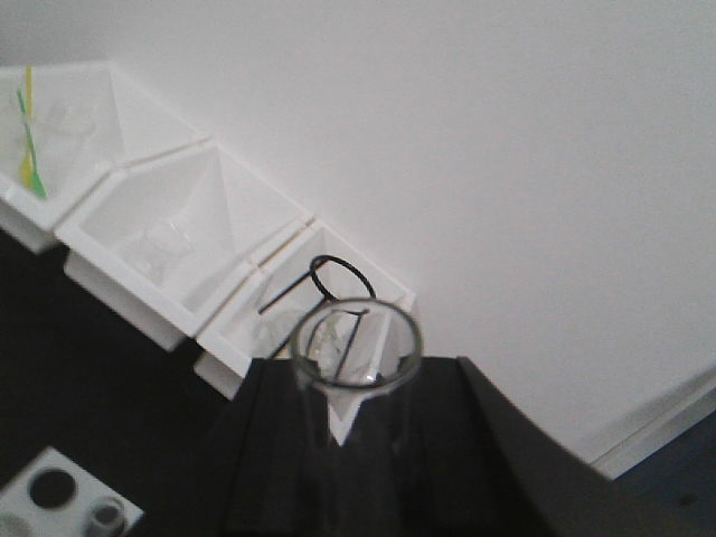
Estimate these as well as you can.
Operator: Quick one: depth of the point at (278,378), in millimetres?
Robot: 105 mm
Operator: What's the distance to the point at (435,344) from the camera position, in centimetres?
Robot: 69.9 cm
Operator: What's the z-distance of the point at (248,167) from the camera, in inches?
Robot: 26.4 in
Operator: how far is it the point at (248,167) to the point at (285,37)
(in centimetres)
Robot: 15.6 cm
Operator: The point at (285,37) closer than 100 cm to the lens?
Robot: Yes
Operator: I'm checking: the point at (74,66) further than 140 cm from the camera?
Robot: No
